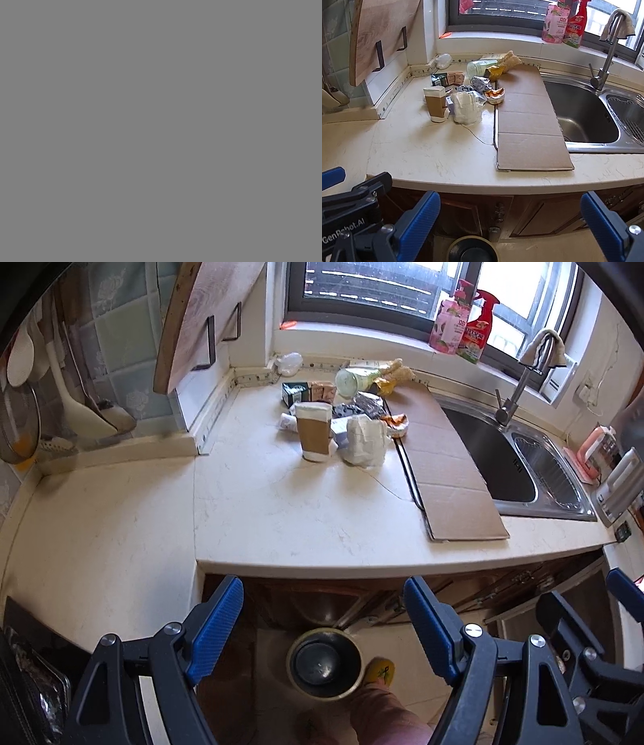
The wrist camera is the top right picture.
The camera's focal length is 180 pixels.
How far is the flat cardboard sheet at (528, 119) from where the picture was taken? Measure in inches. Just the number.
17.4

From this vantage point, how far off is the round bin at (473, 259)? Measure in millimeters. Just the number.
774

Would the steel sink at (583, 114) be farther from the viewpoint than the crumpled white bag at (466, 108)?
Yes

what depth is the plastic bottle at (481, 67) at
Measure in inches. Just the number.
22.1

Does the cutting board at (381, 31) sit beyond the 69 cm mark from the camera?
No

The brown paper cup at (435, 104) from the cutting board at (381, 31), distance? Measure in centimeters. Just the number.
24.7

